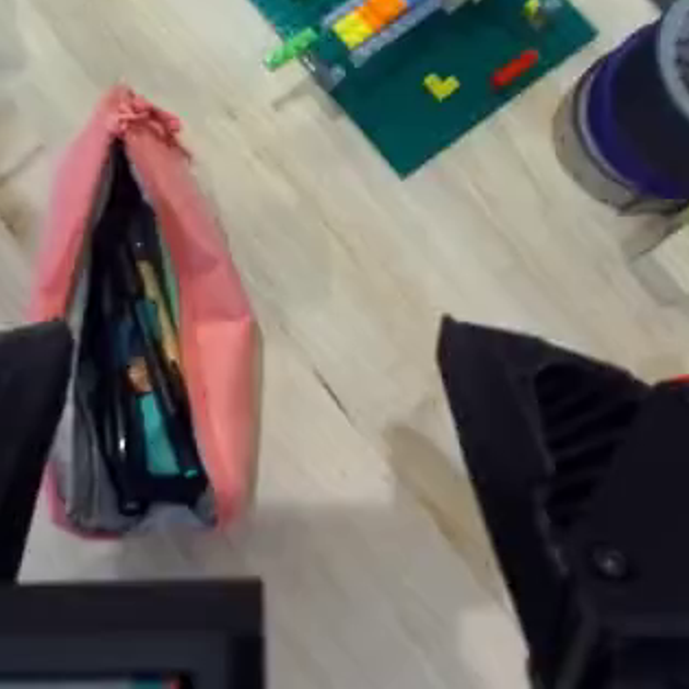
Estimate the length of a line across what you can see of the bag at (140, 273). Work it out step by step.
Physical size ≈ 20.8 cm
Edges: (126, 88), (160, 517)
Apparent size = √((160 - 126)² + (517 - 88)²) = 430 px
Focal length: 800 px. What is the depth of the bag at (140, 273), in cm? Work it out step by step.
Depth = focal length · physical size / apparent size = 800 · 20.8 / 430 = 38.7 cm
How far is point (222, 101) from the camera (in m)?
0.48
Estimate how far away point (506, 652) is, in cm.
41.1
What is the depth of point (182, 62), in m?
0.48
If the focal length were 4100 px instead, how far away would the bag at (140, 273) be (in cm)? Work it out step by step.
Depth = focal length · physical size / apparent size = 4100 · 20.8 / 430 = 198.3 cm
